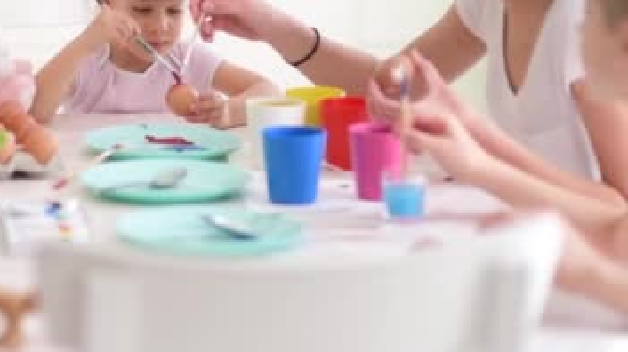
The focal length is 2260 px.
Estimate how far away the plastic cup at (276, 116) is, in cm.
274.1
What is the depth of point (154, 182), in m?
2.62
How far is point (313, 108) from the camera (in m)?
2.86
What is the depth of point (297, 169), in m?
2.53
